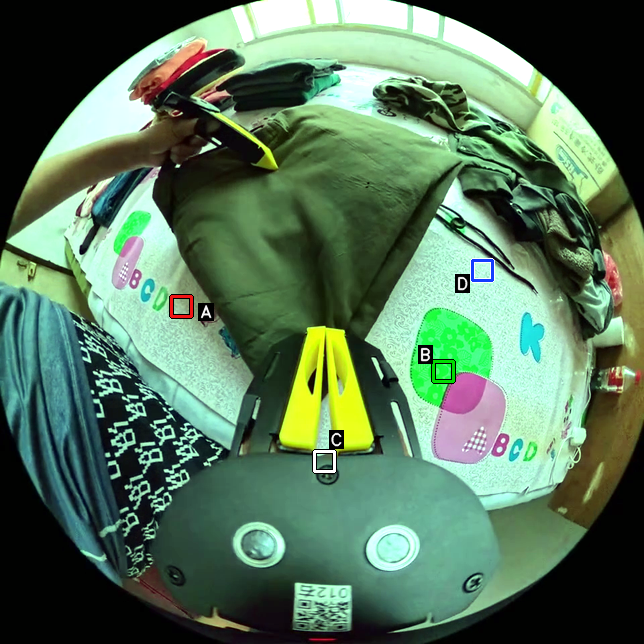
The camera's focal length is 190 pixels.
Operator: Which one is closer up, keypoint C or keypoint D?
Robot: Keypoint C
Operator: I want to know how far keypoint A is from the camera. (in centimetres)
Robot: 27 cm
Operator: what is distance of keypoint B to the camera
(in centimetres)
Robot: 24 cm
